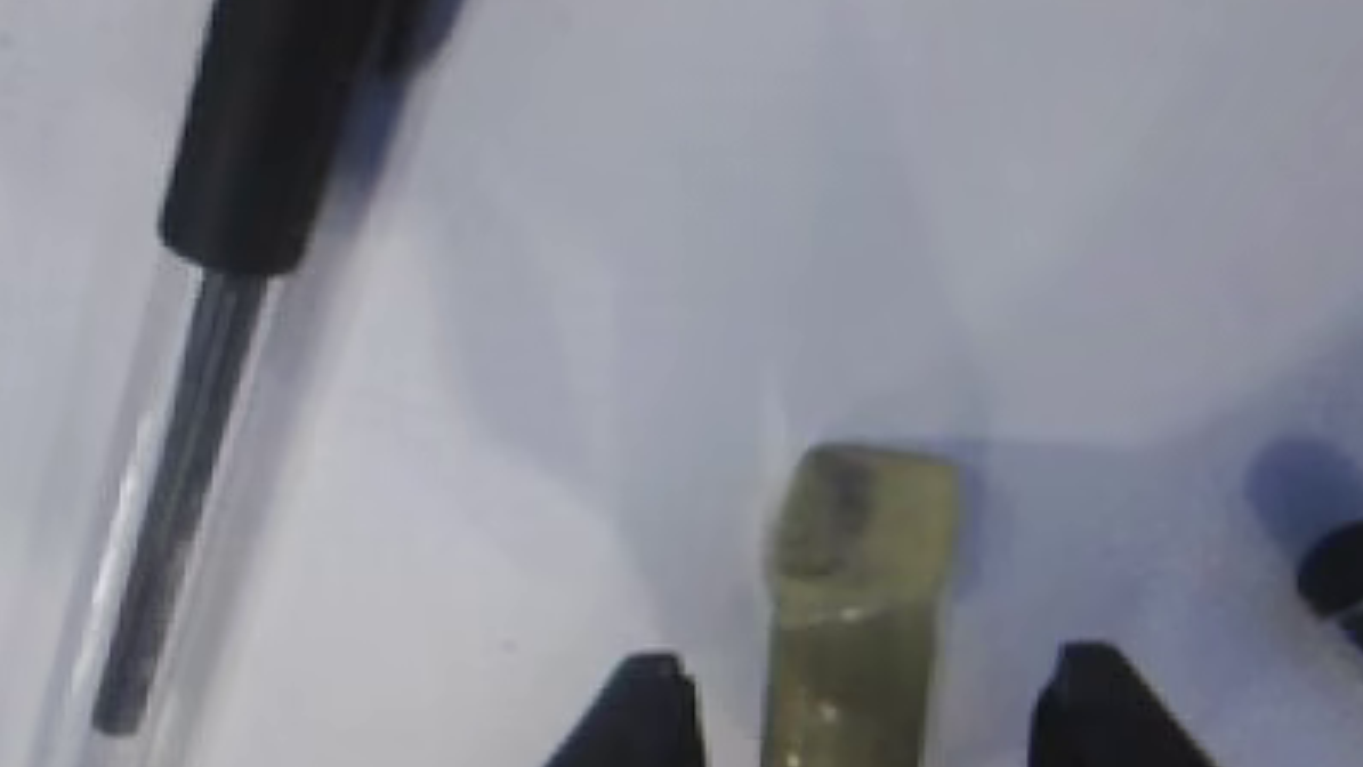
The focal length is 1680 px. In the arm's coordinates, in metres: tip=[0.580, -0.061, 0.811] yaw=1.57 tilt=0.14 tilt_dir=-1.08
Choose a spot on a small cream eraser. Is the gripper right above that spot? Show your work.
Small cream eraser: at (857, 720)
Spot straight below the gripper: (853, 699)
Error right in the image ~ 0.001 m
Error up in the image ~ 0.003 m
Image right, in the arm's axes = (cos(yaw), sin(yaw)) = (cos(1.57), sin(1.57)) = (0.001, 1.000)
Image up, in the arm's axes = (-sin(yaw), cos(yaw)) = (-1.000, 0.001)
Move = error right * image right + error up * image up = 0.001 * (0.001, 1.000) + 0.003 * (-1.000, 0.001) = (-0.003, 0.001) m
Target = tip + move = (0.580, -0.061) + (-0.003, 0.001) = (0.577, -0.060) m
Length of the move = sqrt((-0.003)**2 + 0.001**2) = 0.003 m
Lined up (within 0.02 m)? 0.003 < 0.02, so yes
